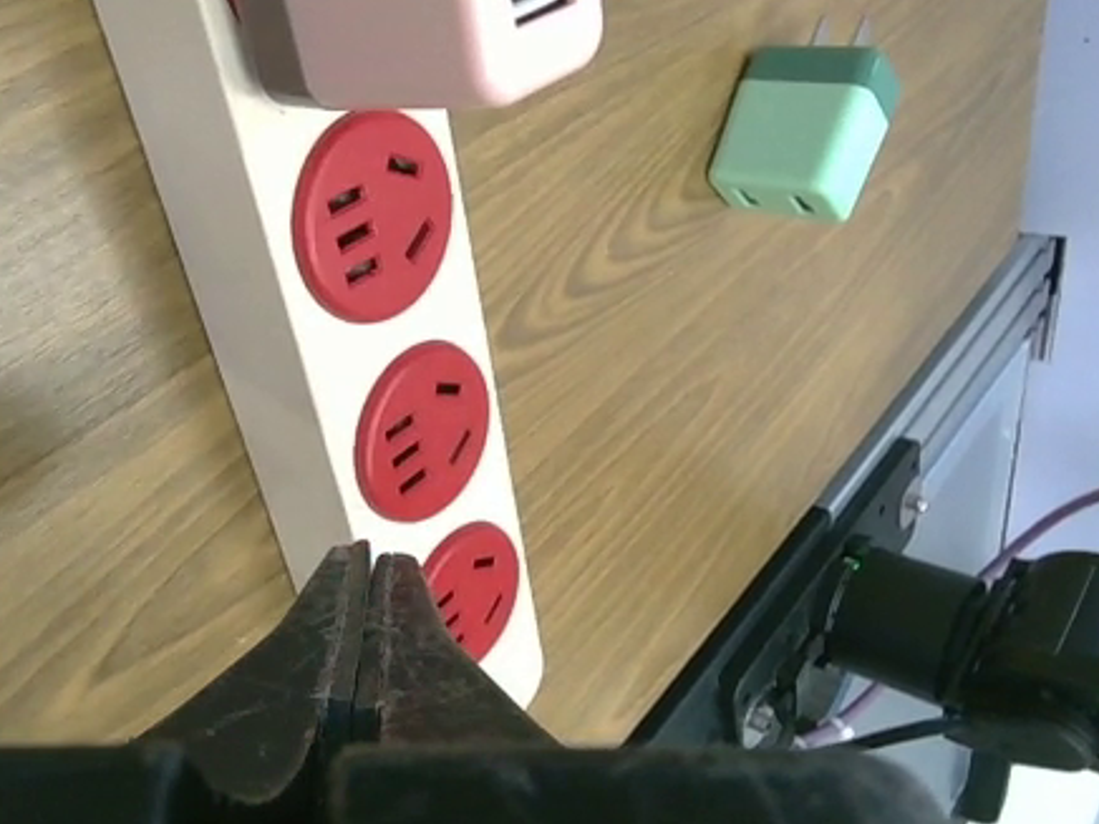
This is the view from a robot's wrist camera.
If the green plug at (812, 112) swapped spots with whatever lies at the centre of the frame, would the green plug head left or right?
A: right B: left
B
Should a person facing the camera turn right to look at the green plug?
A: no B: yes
A
